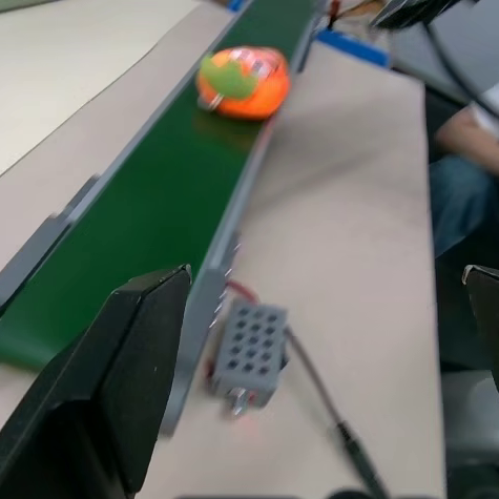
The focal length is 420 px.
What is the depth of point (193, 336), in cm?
21.9
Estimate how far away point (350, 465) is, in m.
0.256
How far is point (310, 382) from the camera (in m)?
0.286
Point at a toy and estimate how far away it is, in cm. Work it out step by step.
Location: (242, 81)
Opposite edges: (196, 80), (289, 85)
Apparent span = √((289 - 196)² + (85 - 80)²) = 93 px
Physical span ≈ 8.3 cm
Depth = focal length × physical span / apparent span = 420 × 8.3 / 93 = 37.5 cm
